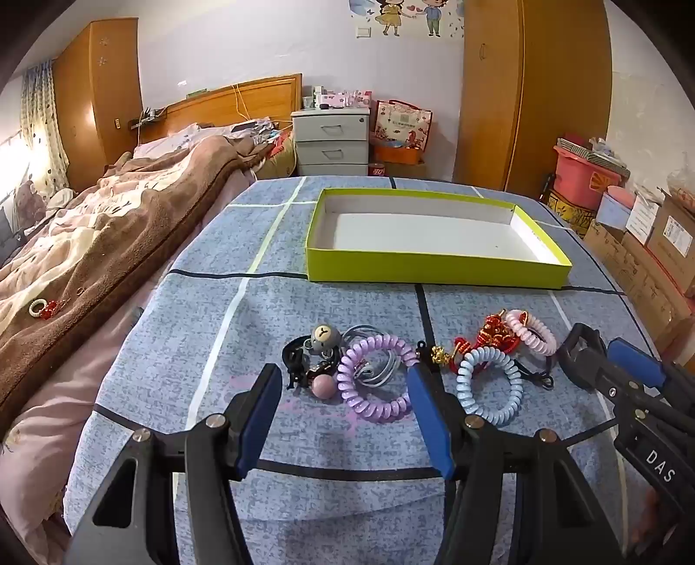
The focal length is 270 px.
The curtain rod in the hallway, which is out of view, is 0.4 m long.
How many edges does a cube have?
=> Twelve edges
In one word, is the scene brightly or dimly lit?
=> Brightly
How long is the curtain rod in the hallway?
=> The curtain rod in the hallway is 0.4 m long.
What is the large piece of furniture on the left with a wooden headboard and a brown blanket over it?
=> It is a bed.
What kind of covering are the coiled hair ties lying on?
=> They are lying on a blue-grey cloth with a pattern of dark and pale lines.
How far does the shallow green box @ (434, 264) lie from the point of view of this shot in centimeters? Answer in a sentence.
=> The shallow green box @ (434, 264) appears at a camera distance of 21.4 centimetres.
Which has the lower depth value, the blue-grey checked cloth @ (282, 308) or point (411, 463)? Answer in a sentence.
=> Between the blue-grey checked cloth @ (282, 308) and point (411, 463), the one that comes first in depth is point (411, 463).
